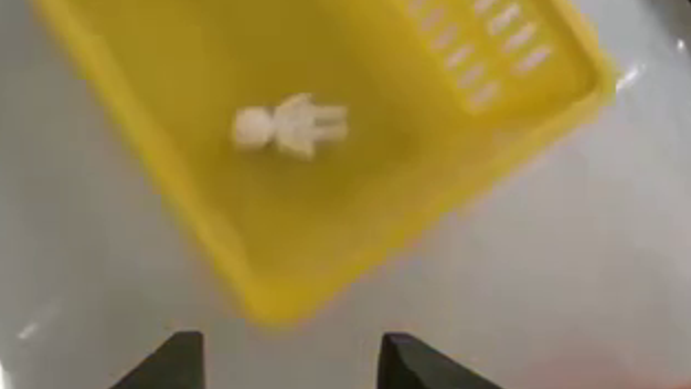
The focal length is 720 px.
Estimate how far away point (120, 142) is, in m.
0.225
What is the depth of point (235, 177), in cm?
22.4
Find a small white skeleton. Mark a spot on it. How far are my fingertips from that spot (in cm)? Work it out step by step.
Where the fingertips would meet: at (311, 378), depth ≈ 10.9 cm
Small white skeleton: at (305, 124), depth ≈ 21.9 cm
Forward = object depth - fingertip depth = 21.9 - 10.9 = 11.0 cm
Right of the fingertips ≈ 0.9 cm
Down from the fingertips ≈ -5.8 cm
Distance = √(forward² + right² + down²) = √(11.0² + 0.9² + (-5.8)²) = 12.5 cm
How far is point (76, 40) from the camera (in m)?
0.170
